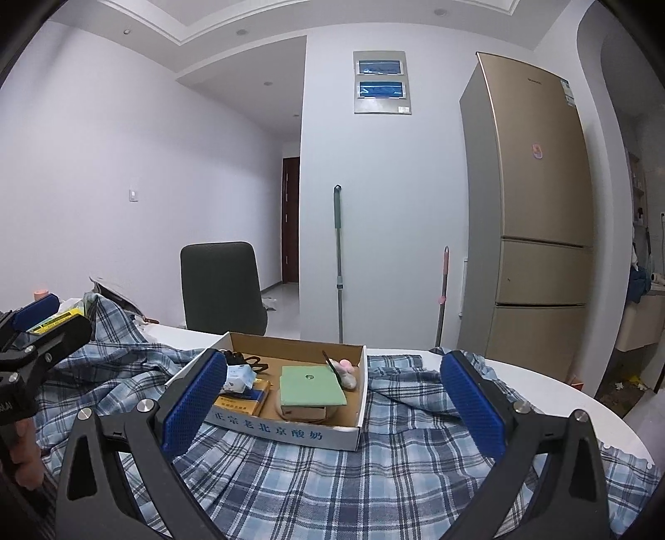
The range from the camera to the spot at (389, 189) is 1.3 m.
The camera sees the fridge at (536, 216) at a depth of 0.7 m.
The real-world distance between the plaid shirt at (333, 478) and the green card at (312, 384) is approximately 0.1 m.
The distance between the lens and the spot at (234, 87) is 1.9 m.
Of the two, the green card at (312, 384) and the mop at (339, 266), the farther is the mop.
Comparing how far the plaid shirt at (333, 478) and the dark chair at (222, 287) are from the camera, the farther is the dark chair.
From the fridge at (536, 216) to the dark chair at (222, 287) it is 1.3 m.
